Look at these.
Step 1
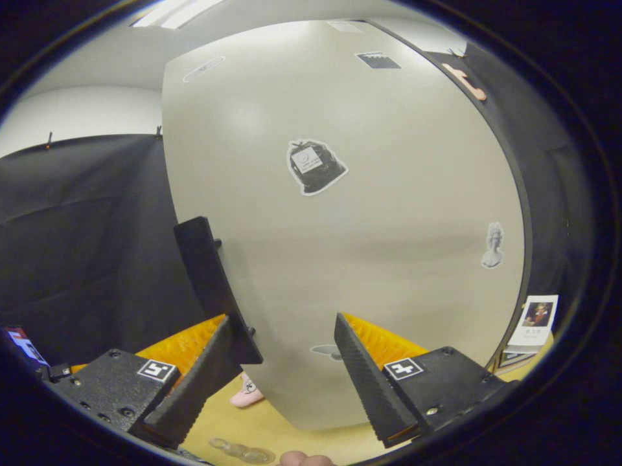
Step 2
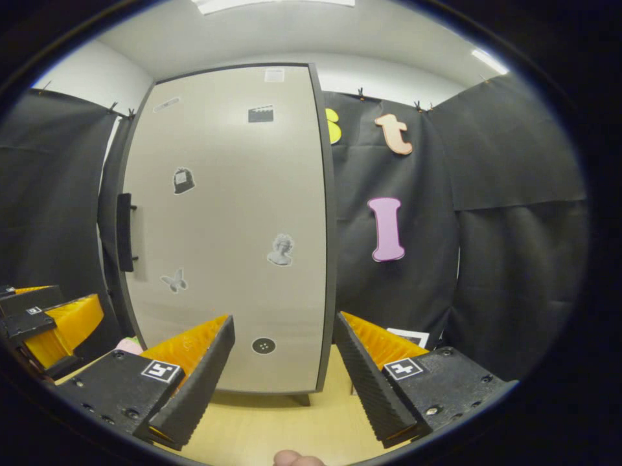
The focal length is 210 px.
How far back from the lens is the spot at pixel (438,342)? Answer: 841mm.
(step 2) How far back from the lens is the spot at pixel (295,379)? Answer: 325mm.
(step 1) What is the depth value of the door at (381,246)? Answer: 219mm.
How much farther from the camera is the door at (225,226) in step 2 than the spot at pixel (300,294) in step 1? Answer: 52mm.
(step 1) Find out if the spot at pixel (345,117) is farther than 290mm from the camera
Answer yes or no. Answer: No.
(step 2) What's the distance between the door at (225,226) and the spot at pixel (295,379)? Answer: 370mm.
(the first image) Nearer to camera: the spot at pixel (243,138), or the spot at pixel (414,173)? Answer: The spot at pixel (414,173).
